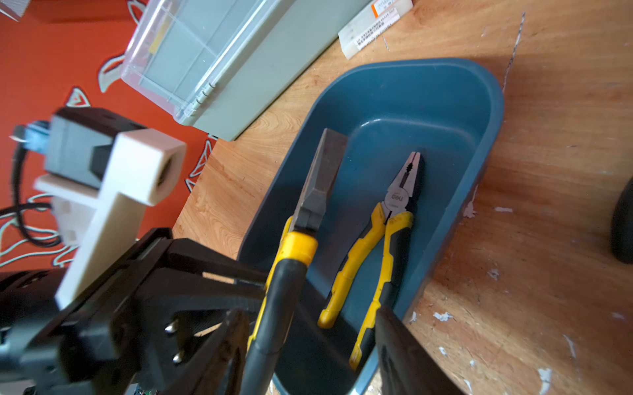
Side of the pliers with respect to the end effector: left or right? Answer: right
